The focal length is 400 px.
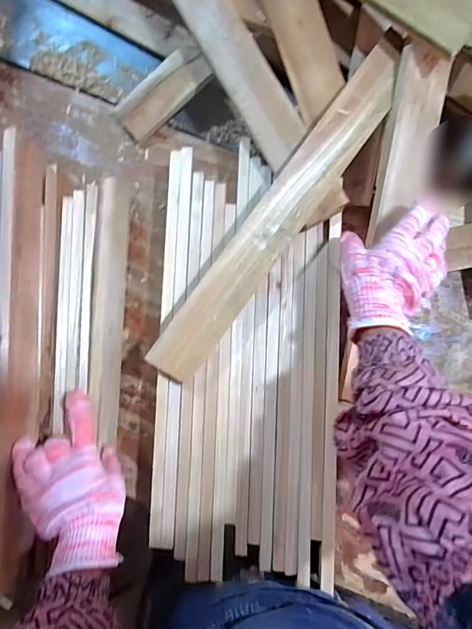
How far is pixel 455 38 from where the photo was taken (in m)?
0.43

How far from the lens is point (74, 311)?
19.95 inches

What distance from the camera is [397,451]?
0.31 metres

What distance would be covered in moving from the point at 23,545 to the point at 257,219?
18.13 inches

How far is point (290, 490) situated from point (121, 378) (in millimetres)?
266

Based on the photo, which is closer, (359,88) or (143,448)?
(359,88)

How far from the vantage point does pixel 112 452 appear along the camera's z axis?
488mm

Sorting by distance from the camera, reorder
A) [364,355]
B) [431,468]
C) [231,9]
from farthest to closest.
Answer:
1. [231,9]
2. [364,355]
3. [431,468]

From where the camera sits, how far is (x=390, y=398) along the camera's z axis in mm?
344

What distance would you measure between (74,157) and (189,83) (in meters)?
0.20

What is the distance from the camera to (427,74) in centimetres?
47.1

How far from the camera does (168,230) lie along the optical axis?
1.704 ft

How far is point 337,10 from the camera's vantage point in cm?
54.5

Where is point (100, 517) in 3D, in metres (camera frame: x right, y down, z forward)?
(-0.139, 0.208, 0.408)

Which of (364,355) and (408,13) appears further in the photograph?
(408,13)

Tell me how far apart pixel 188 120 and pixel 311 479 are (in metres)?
0.54

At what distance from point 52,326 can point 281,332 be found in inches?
11.38

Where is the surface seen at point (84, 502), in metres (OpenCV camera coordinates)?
(-0.153, 0.190, 0.402)

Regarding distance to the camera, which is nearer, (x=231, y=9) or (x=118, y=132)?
(x=231, y=9)

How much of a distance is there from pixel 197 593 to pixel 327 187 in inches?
19.87

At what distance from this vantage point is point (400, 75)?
1.555 ft

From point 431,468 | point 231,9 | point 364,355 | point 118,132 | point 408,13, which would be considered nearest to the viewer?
point 431,468

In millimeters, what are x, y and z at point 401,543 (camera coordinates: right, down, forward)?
(116, 161, 280)
